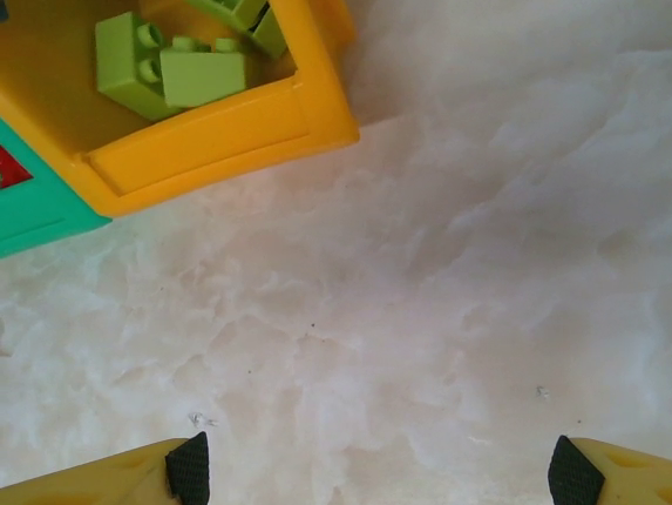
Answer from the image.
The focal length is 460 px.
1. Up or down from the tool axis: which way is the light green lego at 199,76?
It's up in the gripper's frame.
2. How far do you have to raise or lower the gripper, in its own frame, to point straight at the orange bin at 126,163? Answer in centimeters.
It's 4 centimeters up.
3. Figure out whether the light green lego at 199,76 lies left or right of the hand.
Left!
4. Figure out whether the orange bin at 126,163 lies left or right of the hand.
Left!
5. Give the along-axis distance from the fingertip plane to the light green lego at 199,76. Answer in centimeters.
12 centimeters or so.
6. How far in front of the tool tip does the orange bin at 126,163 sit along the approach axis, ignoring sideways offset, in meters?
I'd say 0.11 meters.
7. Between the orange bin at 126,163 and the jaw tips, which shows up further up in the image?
The orange bin at 126,163 is further up in the image.
